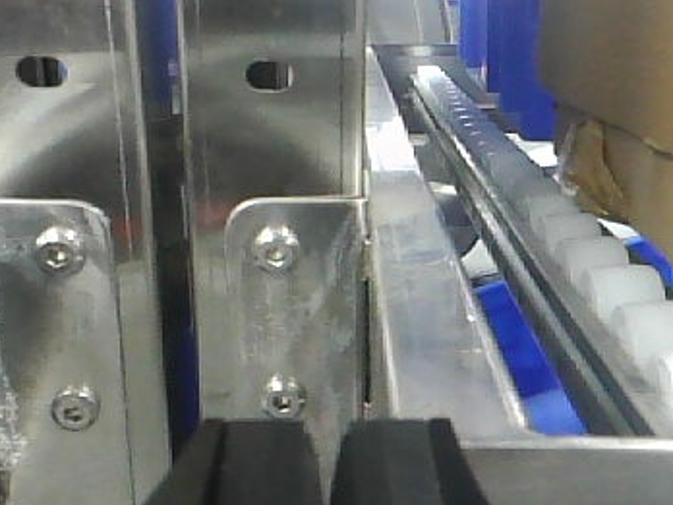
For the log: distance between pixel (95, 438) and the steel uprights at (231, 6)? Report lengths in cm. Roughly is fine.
~13 centimetres.
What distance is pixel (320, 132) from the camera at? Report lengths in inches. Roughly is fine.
~9 inches.
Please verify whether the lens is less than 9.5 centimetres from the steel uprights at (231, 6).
No.
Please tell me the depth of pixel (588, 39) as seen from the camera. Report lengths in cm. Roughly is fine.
~45 centimetres.
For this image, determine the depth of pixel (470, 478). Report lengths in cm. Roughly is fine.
~9 centimetres.
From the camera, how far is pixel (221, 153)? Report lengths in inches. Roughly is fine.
~10 inches.
